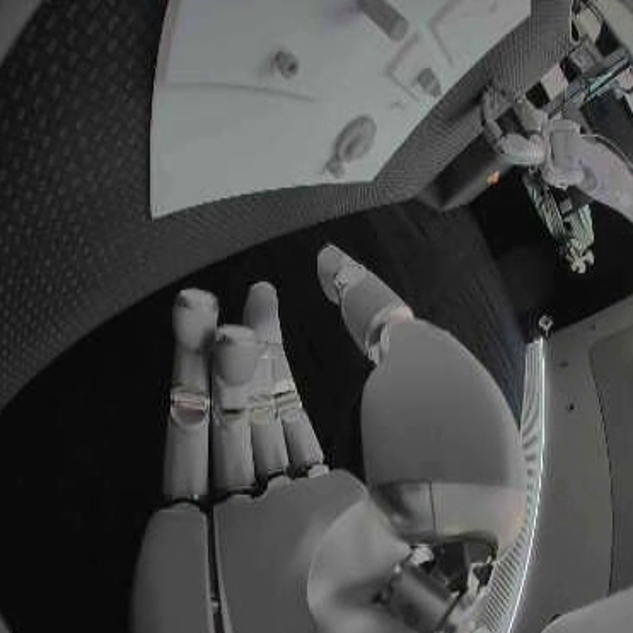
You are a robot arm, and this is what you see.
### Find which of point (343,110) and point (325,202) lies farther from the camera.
point (325,202)

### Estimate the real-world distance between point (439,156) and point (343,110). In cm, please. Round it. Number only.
41

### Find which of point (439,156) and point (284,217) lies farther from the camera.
point (439,156)

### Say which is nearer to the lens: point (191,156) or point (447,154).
point (191,156)

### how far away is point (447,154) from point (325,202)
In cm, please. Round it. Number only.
39

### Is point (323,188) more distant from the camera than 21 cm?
yes

